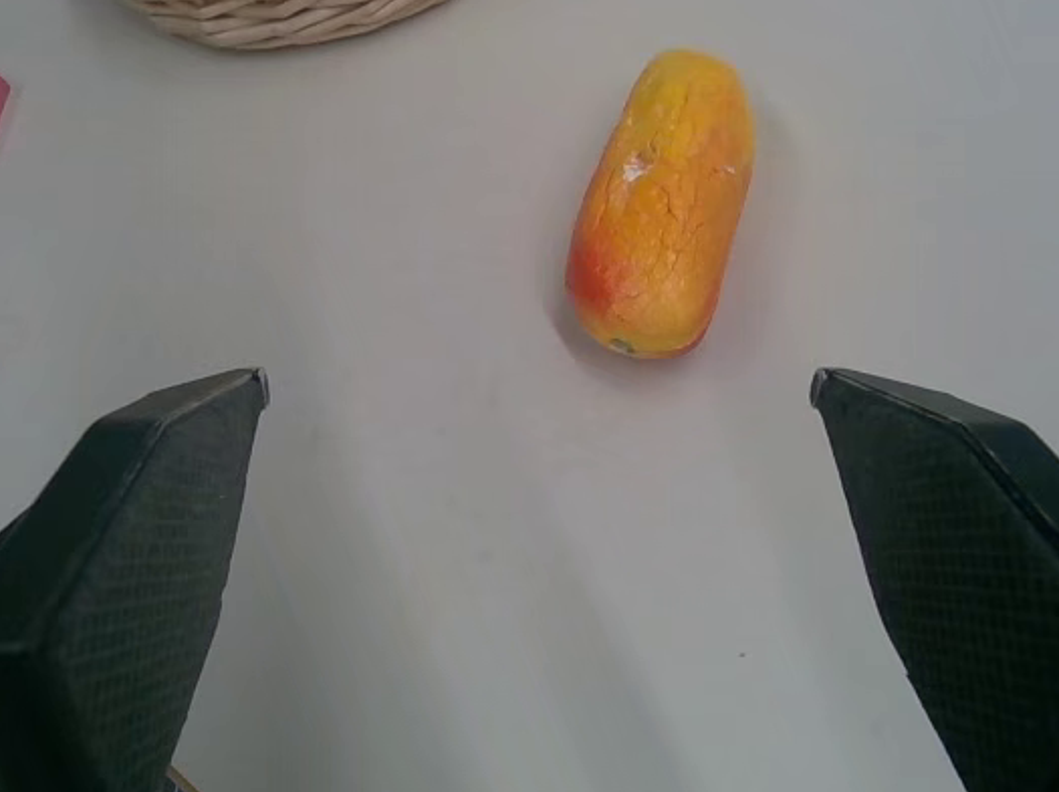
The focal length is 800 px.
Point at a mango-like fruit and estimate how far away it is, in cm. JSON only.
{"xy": [662, 202], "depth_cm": 22.7}
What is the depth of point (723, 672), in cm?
19.8
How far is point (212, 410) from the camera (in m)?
0.086
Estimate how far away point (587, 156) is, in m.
0.286
